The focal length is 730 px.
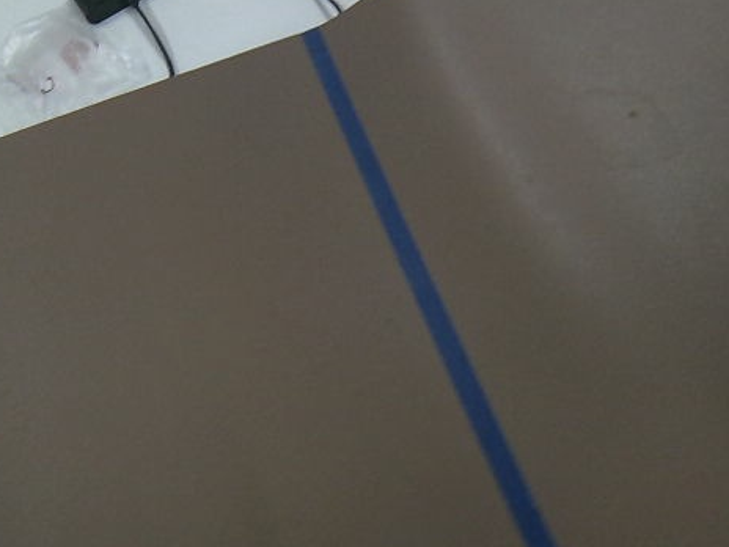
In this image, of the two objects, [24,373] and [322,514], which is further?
[24,373]

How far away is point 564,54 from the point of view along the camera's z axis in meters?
0.356

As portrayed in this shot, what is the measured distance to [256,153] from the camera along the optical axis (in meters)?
0.353

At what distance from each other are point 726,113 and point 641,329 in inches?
4.34

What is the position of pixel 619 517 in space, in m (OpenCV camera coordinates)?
(0.094, 0.090, 0.268)

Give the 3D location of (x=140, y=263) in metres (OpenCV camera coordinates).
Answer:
(-0.103, -0.005, 0.333)

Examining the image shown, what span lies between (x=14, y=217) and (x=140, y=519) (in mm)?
162

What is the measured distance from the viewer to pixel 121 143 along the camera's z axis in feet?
1.187

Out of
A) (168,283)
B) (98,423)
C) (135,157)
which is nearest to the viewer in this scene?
(98,423)

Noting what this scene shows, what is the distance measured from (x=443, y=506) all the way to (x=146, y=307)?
0.155 m

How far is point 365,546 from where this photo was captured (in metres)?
0.275

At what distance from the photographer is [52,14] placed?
698 mm

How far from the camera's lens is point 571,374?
29.3 centimetres

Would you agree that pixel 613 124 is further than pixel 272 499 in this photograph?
Yes

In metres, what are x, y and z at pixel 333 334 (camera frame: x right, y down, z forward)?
(-0.013, 0.026, 0.313)

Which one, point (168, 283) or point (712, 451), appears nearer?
point (712, 451)

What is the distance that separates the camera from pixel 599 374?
0.292 m

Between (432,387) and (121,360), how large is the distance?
0.445 feet

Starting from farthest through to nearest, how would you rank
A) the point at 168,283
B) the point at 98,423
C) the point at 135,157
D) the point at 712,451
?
the point at 135,157, the point at 168,283, the point at 98,423, the point at 712,451

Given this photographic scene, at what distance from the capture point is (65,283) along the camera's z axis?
33.2cm

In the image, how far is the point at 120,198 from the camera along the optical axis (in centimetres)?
34.8

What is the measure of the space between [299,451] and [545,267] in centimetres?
12.9

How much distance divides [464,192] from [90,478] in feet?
0.667
